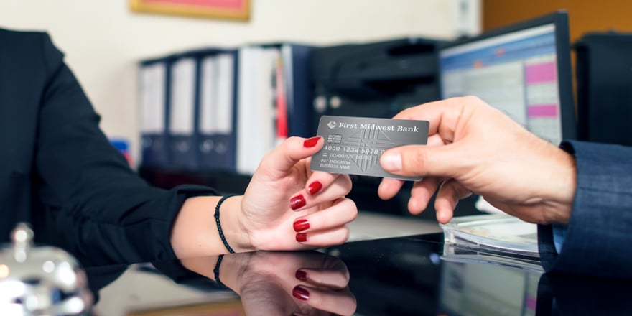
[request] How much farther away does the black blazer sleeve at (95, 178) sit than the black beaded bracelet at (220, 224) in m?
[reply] approx. 0.167 meters
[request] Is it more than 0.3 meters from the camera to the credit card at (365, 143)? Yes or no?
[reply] yes
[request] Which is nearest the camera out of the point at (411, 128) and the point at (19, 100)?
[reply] the point at (411, 128)
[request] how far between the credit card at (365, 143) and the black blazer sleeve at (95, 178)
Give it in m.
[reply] approx. 0.405 meters
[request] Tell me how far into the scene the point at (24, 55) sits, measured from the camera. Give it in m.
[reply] approx. 1.106 meters
